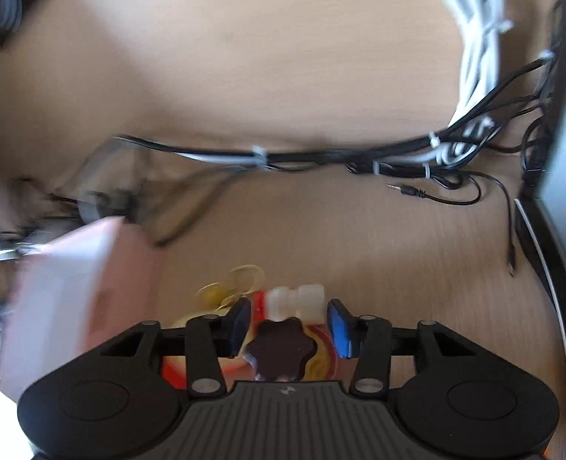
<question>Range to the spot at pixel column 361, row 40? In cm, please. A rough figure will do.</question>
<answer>I'd estimate 17 centimeters.</answer>
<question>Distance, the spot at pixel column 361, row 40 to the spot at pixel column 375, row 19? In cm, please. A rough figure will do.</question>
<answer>Approximately 2 centimeters.</answer>
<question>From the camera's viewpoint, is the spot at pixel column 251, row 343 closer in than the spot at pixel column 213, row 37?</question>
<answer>yes</answer>
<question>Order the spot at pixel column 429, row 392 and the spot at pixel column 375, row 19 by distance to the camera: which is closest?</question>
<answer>Looks like the spot at pixel column 429, row 392.</answer>
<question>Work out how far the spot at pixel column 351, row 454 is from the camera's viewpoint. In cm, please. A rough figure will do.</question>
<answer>Its depth is about 3 centimeters.</answer>
